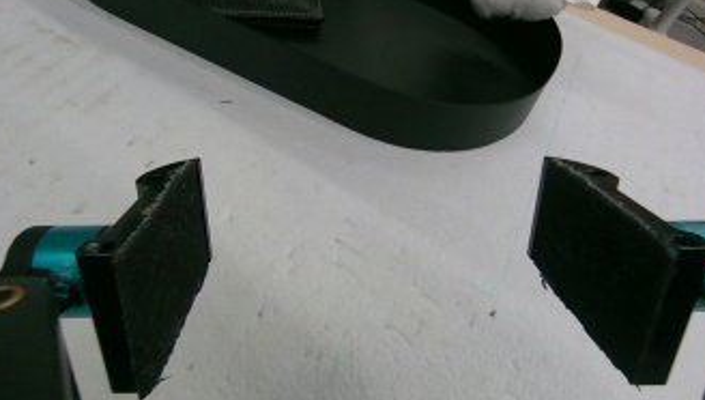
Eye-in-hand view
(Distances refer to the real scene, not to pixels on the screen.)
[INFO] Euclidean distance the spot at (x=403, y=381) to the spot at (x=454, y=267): 5.3 cm
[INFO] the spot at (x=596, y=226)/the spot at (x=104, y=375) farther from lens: the spot at (x=104, y=375)
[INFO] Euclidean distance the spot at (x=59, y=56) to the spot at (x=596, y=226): 23.7 cm
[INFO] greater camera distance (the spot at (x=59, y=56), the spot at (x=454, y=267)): the spot at (x=59, y=56)
